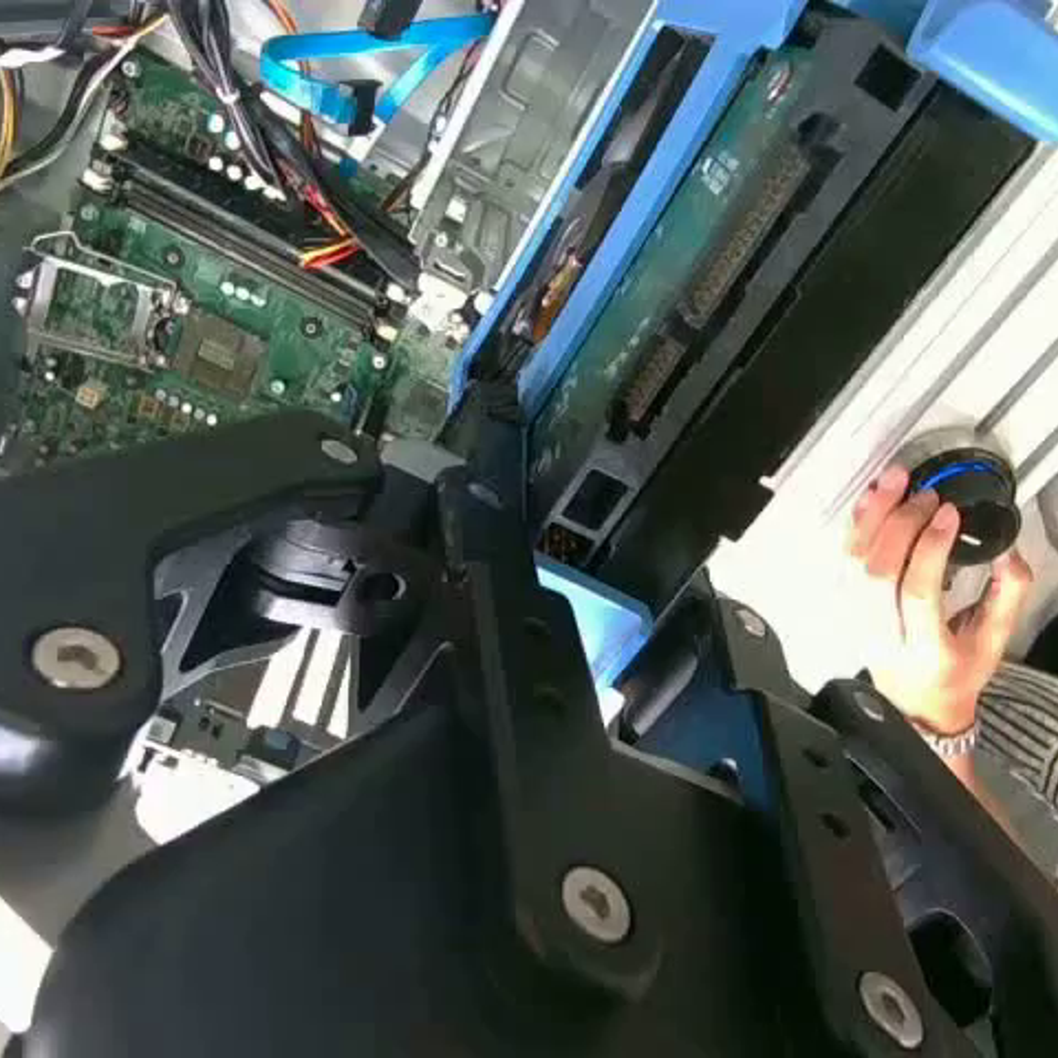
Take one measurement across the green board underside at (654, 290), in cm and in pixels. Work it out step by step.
True size ≈ 6.8 cm
Endpoints: (532, 486), (802, 54)
Size in the image = sqrt((802 - 532)^2 + (486 - 54)^2) = 509 px
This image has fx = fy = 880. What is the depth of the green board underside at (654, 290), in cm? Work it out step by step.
Depth = focal length * true size / size in the image = 880 * 6.8 / 509 = 11.8 cm
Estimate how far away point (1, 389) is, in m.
0.472
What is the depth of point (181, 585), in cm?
8.8
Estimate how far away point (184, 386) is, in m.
0.477
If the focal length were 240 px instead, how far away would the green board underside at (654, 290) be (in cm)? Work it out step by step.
Depth = focal length * true size / size in the image = 240 * 6.8 / 509 = 3.2 cm
